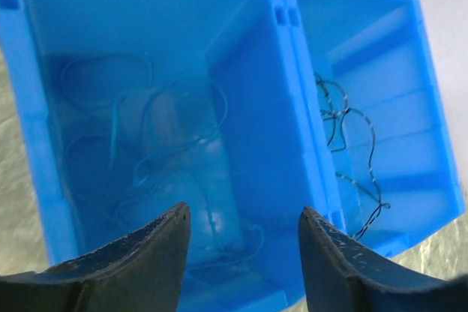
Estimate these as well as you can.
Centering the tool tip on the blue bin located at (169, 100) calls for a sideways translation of 0.070 metres left.
